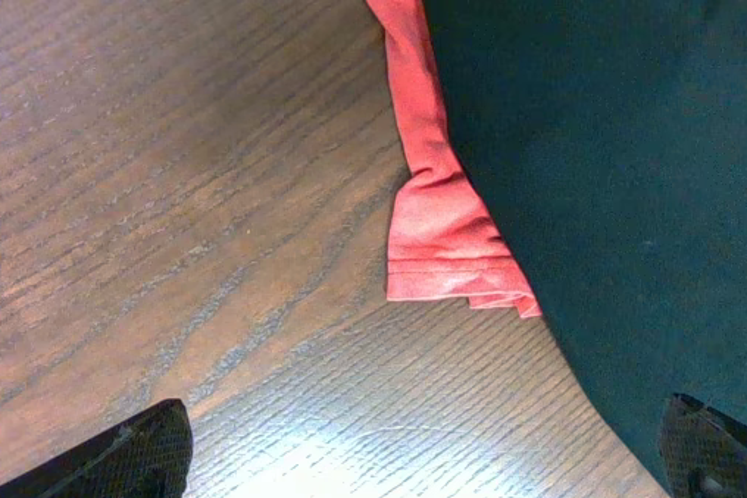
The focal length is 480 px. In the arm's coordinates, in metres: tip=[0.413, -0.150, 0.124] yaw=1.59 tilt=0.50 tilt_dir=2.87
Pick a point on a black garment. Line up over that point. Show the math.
Black garment: at (671, 125)
Where the gripper would land: (379, 349)
Offset right in the picture ≈ 0.145 m
Offset up in the picture ≈ 0.111 m
Picture right, in the arm's axes = (cos(yaw), sin(yaw)) = (cos(1.59), sin(1.59)) = (-0.019, 1.000)
Picture up, in the arm's axes = (-sin(yaw), cos(yaw)) = (-1.000, -0.019)
Move = offset right · picture right + offset up · picture up = 0.145 · (-0.019, 1.000) + 0.111 · (-1.000, -0.019) = (-0.114, 0.143) m
Target = tip + move = (0.413, -0.150) + (-0.114, 0.143) = (0.299, -0.007) m
Length of the move = √((-0.114)² + 0.143²) = 0.183 m
Lined up to begin with (within 0.02 m)? 0.183 ≥ 0.02, so no
